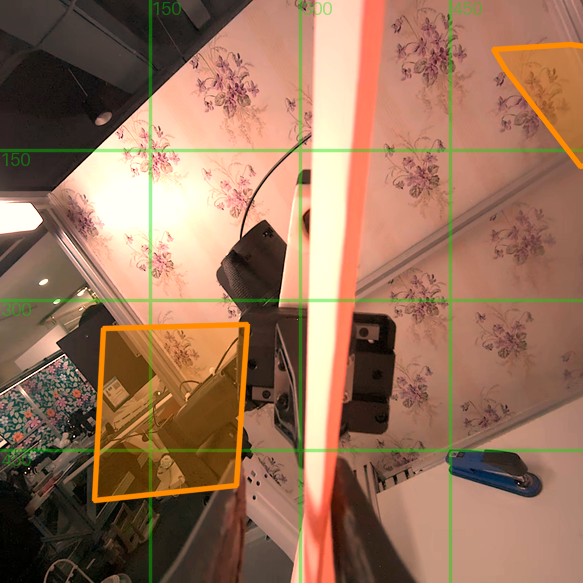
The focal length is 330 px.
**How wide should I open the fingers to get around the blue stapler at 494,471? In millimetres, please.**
69 millimeters

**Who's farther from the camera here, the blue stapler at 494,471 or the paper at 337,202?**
the blue stapler

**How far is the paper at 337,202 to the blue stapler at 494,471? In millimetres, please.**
717 millimeters

